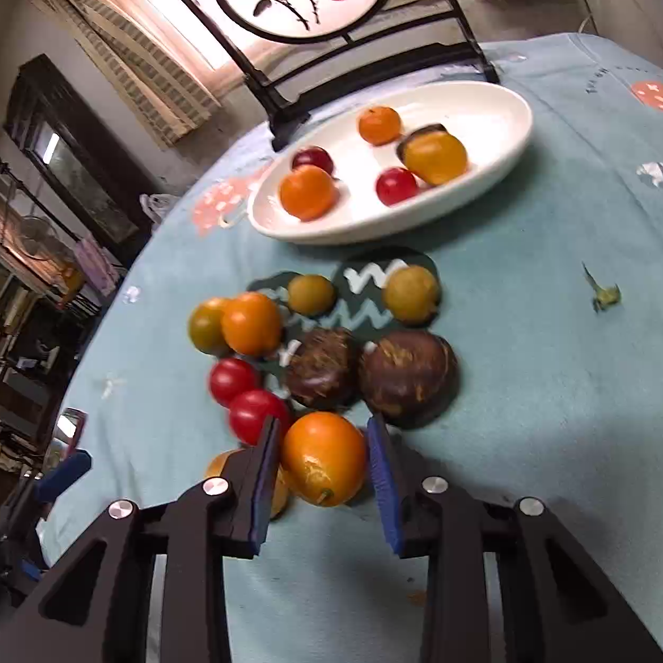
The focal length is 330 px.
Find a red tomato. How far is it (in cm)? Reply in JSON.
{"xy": [249, 408], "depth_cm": 15.3}
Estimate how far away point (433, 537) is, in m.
0.064
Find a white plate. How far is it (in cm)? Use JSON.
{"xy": [490, 119], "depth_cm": 20.6}
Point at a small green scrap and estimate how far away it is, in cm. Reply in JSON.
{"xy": [605, 298], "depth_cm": 10.3}
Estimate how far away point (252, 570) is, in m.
0.124
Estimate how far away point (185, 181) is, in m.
1.377
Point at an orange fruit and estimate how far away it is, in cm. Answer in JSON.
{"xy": [323, 454], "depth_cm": 10.2}
